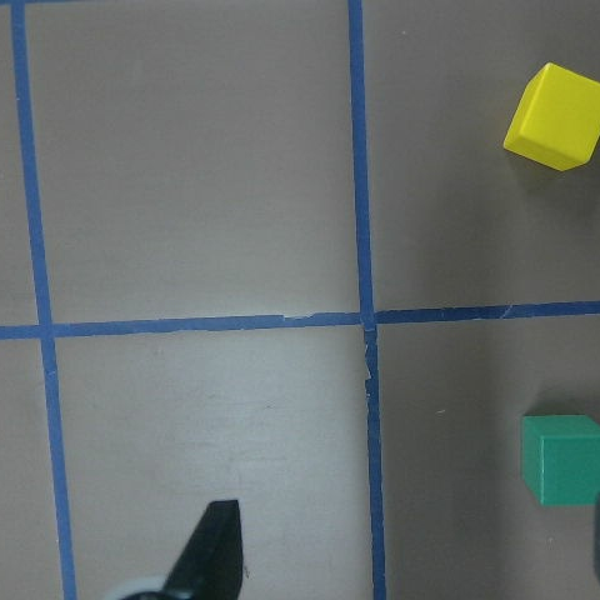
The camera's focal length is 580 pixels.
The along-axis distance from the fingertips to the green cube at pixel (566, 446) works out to 22.6 centimeters.
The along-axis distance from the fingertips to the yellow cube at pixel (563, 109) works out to 22.4 centimeters.
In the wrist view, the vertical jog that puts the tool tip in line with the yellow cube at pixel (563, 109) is 15.7 centimeters up.
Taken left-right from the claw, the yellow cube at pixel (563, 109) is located 11.1 centimeters right.
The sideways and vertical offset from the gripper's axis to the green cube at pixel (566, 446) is 12.2 centimeters right and 6.5 centimeters down.
